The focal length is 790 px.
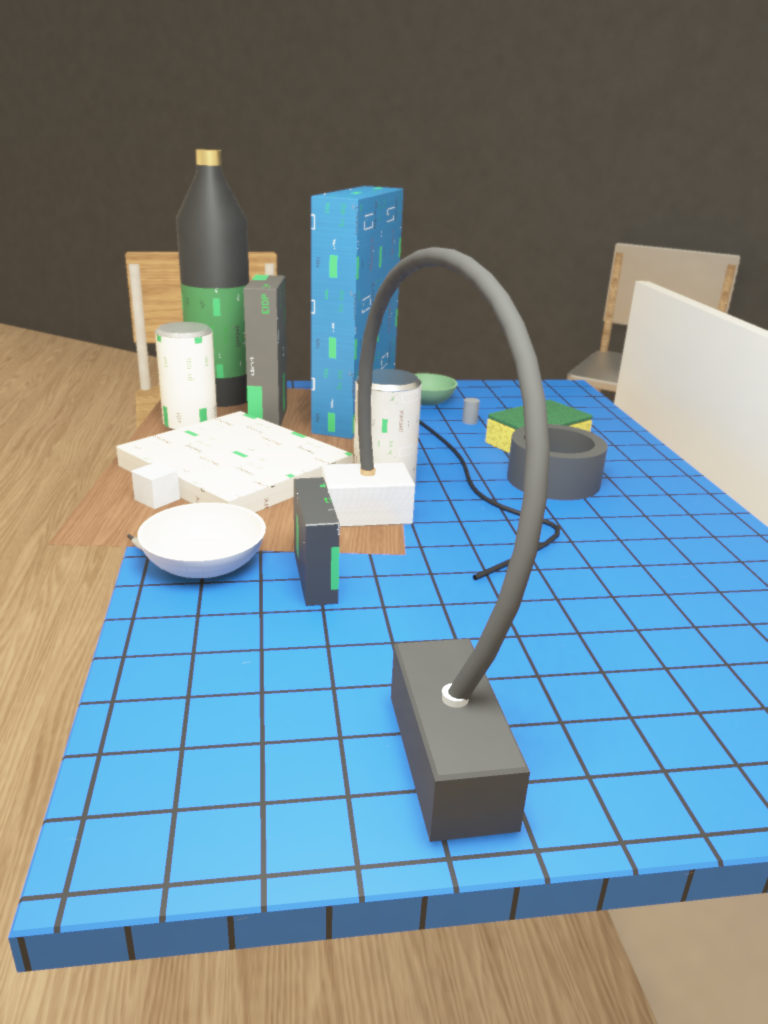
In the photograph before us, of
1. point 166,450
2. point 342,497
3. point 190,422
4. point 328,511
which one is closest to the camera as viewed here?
point 328,511

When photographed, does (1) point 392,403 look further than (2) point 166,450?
No

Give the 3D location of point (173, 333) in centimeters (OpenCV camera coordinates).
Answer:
(-24.3, -20.6, 91.0)

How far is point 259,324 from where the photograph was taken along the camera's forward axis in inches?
36.20

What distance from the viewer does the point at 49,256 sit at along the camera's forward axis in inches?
174.80

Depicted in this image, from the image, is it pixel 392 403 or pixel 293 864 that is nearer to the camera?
pixel 293 864

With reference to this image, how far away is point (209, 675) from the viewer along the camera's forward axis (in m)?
0.55

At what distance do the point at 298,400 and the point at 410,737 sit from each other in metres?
0.70

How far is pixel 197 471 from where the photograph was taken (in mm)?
801

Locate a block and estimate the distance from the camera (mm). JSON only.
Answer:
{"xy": [155, 485], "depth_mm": 766}

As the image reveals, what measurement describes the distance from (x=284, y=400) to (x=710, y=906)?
0.87 meters

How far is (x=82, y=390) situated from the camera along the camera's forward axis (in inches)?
148.13

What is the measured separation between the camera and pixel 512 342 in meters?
0.45

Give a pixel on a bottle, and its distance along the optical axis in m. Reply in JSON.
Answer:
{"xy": [216, 272], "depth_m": 0.977}

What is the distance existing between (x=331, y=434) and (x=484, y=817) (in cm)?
61.7

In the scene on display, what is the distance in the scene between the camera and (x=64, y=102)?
13.069 ft

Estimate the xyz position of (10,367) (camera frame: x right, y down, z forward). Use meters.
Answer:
(-1.918, -0.742, 4.048)

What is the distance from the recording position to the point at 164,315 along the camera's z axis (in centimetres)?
228.3

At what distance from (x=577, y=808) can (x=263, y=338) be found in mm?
654
